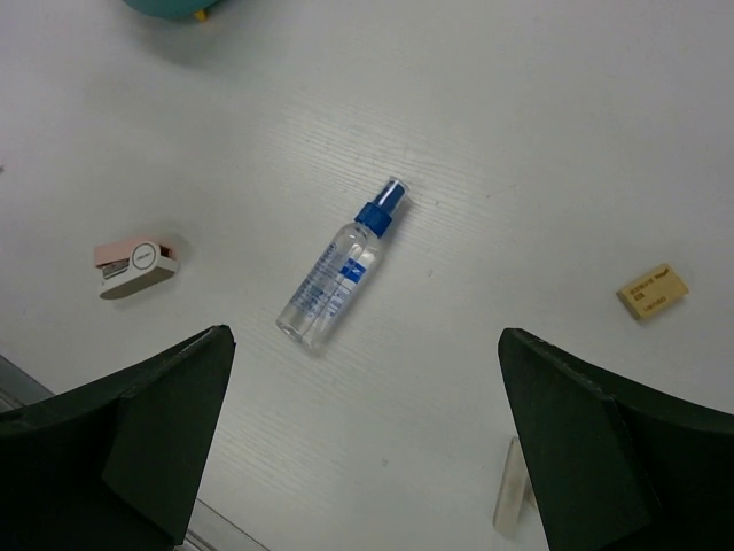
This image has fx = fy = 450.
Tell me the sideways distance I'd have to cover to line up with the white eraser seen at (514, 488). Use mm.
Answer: right by 93mm
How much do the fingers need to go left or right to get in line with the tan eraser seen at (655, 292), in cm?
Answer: right by 17.8cm
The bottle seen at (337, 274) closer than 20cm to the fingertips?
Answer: yep
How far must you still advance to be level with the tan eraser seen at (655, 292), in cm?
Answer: 9.0cm
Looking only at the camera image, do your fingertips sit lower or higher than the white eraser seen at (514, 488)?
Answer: higher
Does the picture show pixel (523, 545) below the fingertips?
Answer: yep
